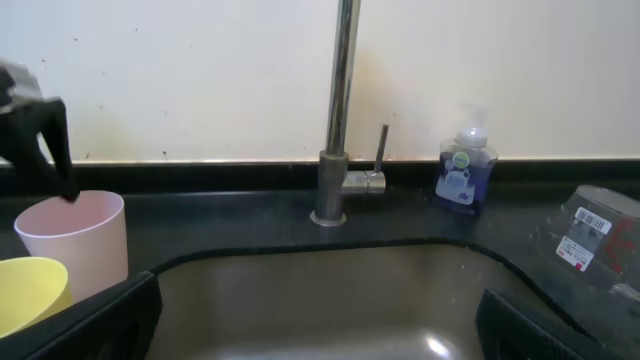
Which half, bottom or top, does the blue soap bottle located at (465, 170) occupy after the frame is given a three-quarter turn clockwise?
Top.
If the image is rotated 180 degrees, which side of the blue soap bottle located at (465, 170) does the pink cup located at (75, 240) end up on: right or left?
Right.
Pushing the pink cup located at (75, 240) from its left side in the image, would it travel toward the middle or the edge of the photo?
The middle.
In this photo, which edge of the yellow cup located at (30, 291) faces toward the faucet located at (340, 120): right or left?
Right.
If the picture were flipped upside down, would the pink cup located at (75, 240) be above the faucet located at (340, 120)?
Yes.
Taking image rows numbered from the top, is the row of the faucet located at (340, 120) minus the row of the pink cup located at (75, 240) negative or positive?
Negative.
